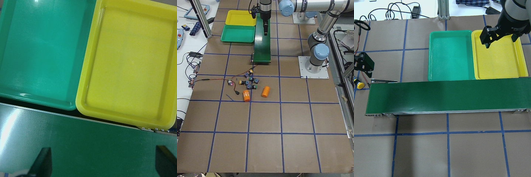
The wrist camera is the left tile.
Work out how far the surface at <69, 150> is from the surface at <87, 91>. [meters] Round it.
0.16
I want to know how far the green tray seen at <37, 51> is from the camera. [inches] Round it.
18
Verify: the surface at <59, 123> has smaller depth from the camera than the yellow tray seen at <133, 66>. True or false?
True.
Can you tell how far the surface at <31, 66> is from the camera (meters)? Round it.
0.46
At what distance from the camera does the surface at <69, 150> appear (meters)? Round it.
0.39
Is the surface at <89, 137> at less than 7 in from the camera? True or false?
False.
